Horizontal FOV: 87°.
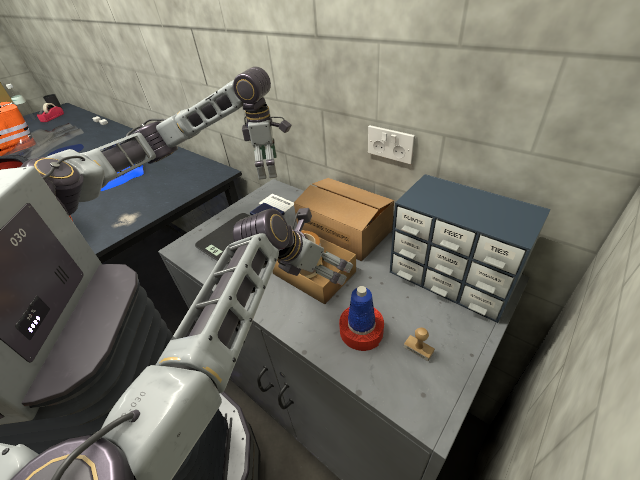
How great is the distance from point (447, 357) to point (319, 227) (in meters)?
0.514

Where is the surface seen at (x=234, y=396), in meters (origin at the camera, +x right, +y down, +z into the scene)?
(-0.409, 0.749, 1.611)

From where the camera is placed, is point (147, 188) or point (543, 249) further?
point (147, 188)

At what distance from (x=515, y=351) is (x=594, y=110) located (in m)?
0.779

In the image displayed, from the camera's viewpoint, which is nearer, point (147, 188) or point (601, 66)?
point (601, 66)

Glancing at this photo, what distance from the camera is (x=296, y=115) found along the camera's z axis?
1.148m

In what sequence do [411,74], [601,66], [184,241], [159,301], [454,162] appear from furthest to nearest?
[159,301], [184,241], [454,162], [411,74], [601,66]

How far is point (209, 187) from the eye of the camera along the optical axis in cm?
144.4

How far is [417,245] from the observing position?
848 mm

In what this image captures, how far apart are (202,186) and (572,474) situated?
1.431 metres

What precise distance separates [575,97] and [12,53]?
3845 millimetres

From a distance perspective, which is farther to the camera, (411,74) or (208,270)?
(208,270)

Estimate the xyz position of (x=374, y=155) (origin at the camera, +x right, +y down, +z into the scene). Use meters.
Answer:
(0.167, -0.259, 1.032)

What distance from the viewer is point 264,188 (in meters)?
1.386

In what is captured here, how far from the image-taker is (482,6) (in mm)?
663

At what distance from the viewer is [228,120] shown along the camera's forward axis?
1.415 meters

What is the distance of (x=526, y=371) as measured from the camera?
3.468ft

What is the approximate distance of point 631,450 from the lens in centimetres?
24.7

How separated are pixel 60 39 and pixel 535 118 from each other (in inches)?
103.82

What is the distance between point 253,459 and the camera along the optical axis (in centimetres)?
124.1

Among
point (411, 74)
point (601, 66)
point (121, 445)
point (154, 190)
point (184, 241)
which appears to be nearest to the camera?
point (121, 445)

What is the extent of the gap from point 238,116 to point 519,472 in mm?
1359

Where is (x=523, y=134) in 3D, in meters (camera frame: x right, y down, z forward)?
(0.448, -0.232, 0.741)
